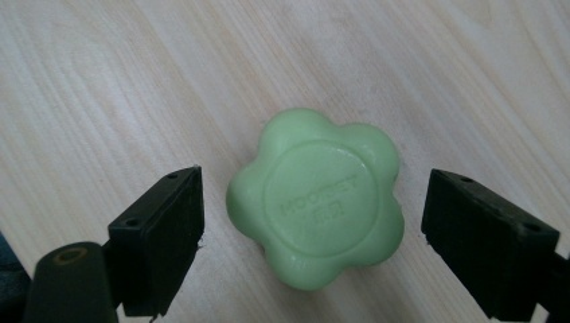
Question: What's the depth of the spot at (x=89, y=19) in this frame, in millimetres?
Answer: 132

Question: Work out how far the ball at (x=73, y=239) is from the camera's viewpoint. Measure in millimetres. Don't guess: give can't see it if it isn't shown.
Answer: can't see it

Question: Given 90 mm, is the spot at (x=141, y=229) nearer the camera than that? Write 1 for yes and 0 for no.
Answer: 1

